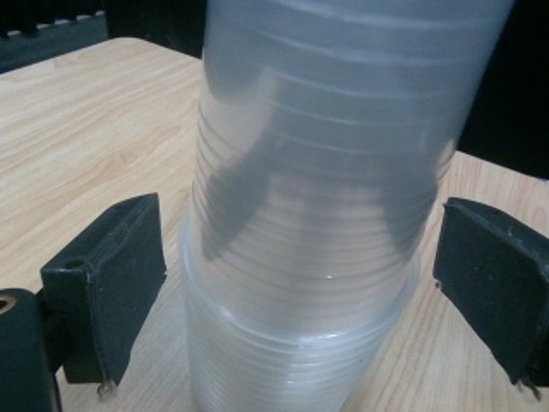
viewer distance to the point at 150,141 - 11.7 inches.
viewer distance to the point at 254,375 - 4.0 inches.
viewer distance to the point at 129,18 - 50.3 inches.
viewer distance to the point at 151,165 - 10.8 inches.
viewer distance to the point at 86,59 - 15.6 inches.
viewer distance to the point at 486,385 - 7.0 inches.
